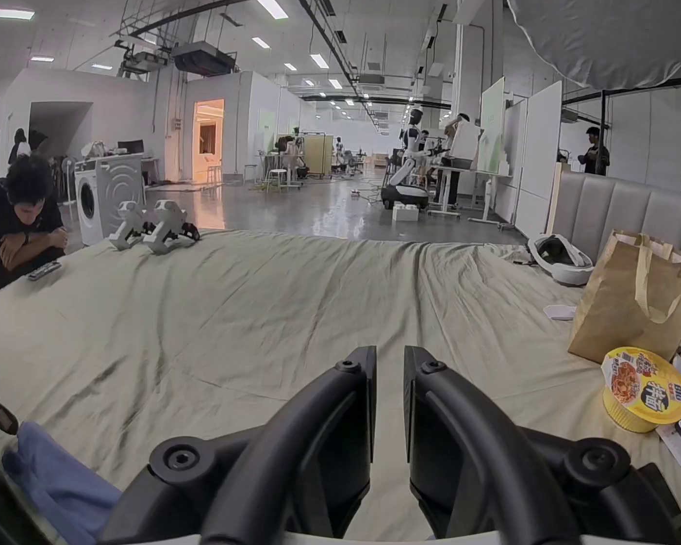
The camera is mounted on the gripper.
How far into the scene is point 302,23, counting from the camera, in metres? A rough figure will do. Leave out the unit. 4.71
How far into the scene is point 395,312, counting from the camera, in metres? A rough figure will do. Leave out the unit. 0.58
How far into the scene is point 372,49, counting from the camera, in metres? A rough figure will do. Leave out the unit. 5.82
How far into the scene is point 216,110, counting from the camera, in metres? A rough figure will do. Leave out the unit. 6.08
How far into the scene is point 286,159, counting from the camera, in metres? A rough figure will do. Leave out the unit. 5.72
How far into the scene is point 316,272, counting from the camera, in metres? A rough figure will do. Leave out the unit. 0.75
